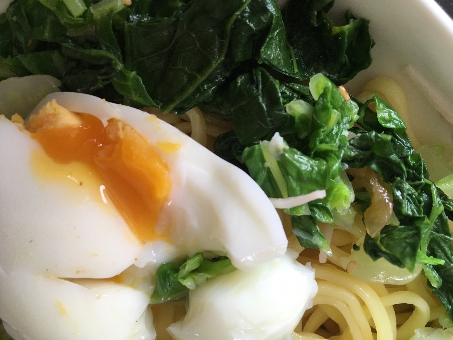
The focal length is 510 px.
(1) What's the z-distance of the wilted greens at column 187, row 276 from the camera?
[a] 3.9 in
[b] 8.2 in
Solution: a
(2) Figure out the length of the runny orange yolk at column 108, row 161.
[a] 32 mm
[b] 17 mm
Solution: a
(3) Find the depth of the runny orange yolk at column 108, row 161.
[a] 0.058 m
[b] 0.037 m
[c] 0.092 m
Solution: c
